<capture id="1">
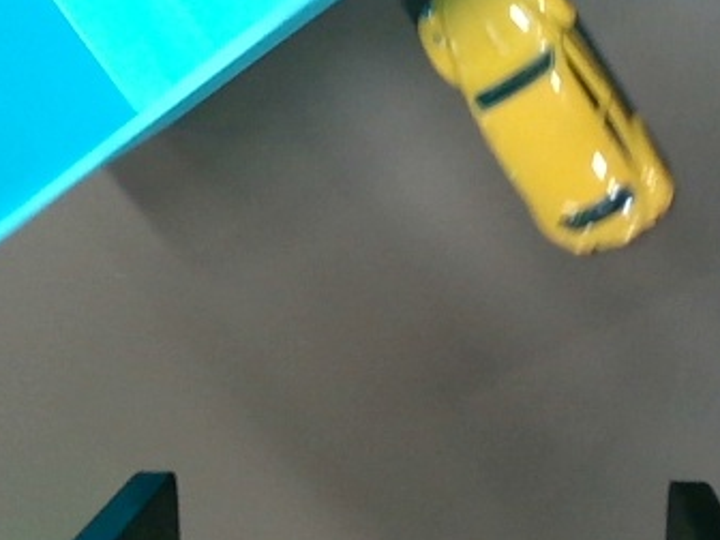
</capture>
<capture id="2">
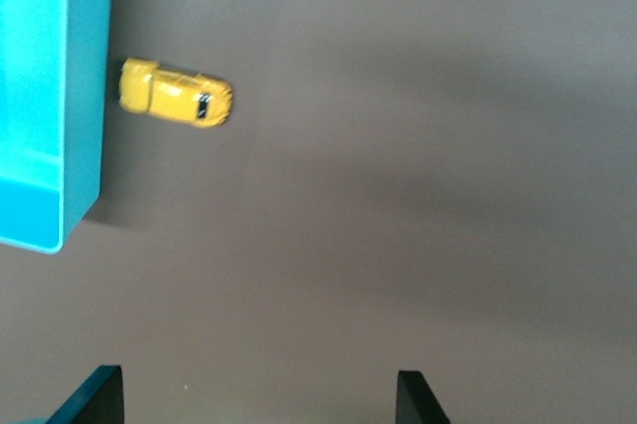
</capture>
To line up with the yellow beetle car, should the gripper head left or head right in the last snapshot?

Left

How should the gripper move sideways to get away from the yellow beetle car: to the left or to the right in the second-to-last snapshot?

Left

